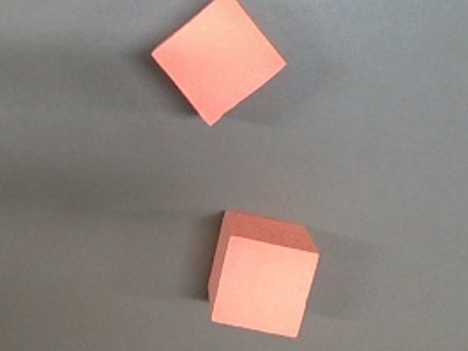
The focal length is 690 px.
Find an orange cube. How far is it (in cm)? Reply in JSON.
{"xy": [265, 261], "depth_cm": 44.5}
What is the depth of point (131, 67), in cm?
48.5
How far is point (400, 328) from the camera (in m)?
0.511
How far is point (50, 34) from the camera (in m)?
0.483
